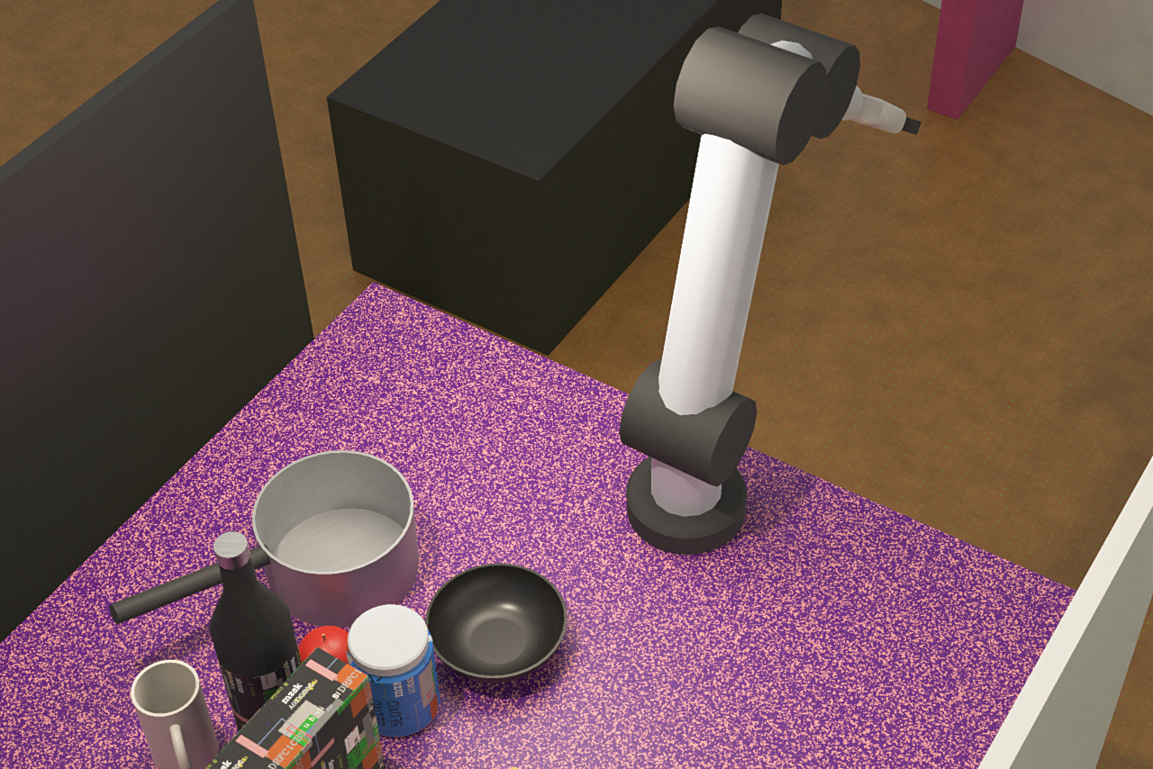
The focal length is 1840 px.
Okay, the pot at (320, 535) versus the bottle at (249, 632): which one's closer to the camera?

The bottle

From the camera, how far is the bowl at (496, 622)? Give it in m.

Approximately 1.94 meters

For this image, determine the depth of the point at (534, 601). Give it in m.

Approximately 1.94 meters

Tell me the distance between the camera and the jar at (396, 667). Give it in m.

Approximately 1.77 meters

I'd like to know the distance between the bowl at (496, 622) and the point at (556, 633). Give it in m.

Approximately 0.07 meters

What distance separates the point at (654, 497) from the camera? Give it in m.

Approximately 2.01 meters

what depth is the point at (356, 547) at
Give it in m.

Approximately 2.02 meters

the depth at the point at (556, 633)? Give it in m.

Approximately 1.91 meters

